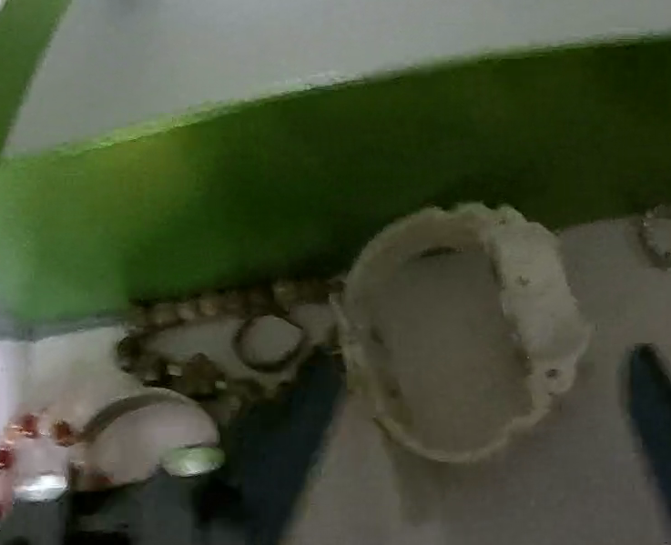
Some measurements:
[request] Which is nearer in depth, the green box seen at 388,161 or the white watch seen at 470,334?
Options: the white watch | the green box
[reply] the green box
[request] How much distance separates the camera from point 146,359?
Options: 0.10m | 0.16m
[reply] 0.16m
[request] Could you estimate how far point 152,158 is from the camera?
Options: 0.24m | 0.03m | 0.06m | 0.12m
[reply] 0.12m
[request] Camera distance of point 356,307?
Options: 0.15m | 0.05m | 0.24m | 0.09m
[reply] 0.15m
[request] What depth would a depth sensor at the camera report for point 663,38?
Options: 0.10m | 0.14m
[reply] 0.10m
